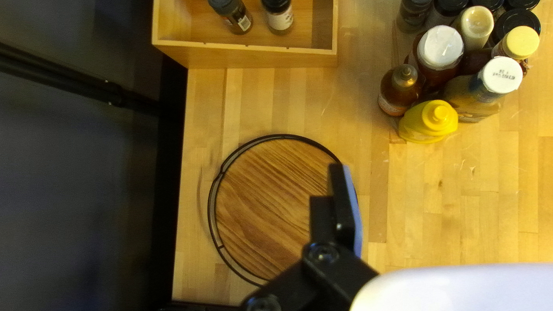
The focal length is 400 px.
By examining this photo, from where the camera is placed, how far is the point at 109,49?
771 mm

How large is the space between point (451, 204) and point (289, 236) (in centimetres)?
26.1

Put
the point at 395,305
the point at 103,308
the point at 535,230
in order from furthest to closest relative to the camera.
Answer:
the point at 103,308
the point at 535,230
the point at 395,305

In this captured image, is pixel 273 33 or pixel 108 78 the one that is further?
pixel 108 78

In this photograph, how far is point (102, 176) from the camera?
75.4cm

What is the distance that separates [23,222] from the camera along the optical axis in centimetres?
58.9

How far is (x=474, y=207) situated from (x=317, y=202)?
0.570 metres

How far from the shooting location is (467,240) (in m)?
0.614

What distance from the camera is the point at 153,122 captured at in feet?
2.988

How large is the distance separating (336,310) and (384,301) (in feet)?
0.097

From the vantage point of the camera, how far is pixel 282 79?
0.690 meters

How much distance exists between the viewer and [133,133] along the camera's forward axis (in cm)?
84.1

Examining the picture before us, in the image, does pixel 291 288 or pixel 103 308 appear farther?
pixel 103 308

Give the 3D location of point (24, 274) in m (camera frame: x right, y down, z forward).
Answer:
(-0.357, 0.169, 0.592)

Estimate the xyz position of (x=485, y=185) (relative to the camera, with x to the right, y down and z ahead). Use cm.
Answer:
(32.7, 4.7, 61.5)

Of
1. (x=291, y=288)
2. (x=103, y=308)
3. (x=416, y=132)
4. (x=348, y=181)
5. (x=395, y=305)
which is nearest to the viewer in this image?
(x=395, y=305)

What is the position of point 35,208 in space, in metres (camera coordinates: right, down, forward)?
(-0.354, 0.078, 0.611)

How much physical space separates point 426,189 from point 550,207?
0.603ft

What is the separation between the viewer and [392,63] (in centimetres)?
65.6

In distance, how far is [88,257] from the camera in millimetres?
719

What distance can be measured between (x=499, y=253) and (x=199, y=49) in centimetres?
55.4

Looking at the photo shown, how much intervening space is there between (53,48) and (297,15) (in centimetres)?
39.5

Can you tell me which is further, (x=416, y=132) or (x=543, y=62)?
(x=543, y=62)
